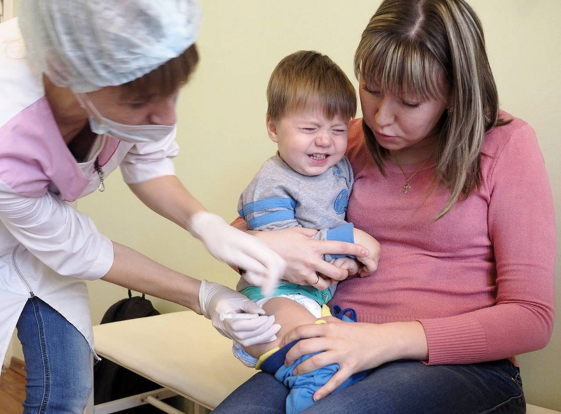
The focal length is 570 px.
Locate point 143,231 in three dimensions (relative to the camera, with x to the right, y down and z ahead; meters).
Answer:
(-0.62, 0.11, 2.58)

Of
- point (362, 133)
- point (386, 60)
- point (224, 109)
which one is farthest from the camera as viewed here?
point (224, 109)

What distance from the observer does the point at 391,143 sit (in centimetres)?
124

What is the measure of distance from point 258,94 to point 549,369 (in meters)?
1.27

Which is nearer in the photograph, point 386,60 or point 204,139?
point 386,60

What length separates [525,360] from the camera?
148 centimetres

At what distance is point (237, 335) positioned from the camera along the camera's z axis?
110 centimetres

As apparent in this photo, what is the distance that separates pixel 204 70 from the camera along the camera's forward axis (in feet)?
7.43

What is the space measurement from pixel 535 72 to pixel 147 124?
3.18 ft

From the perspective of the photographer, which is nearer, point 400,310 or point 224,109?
point 400,310

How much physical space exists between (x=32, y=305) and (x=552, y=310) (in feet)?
3.46

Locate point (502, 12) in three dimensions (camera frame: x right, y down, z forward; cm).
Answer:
(56, -49, 145)

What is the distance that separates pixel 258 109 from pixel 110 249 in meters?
1.02

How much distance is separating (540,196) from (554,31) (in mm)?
486

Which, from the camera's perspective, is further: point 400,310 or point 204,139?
point 204,139

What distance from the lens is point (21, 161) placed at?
0.99 m

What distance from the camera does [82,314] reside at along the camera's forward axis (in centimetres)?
127

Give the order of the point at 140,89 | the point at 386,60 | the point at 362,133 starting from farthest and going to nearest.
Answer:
the point at 362,133 > the point at 386,60 > the point at 140,89

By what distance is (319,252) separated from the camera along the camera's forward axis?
1212 mm

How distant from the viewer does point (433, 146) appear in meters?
1.29

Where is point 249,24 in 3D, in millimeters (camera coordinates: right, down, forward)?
(-112, -664, 2088)

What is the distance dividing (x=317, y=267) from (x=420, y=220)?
0.24 meters

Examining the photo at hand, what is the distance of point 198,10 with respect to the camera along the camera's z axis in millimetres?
916
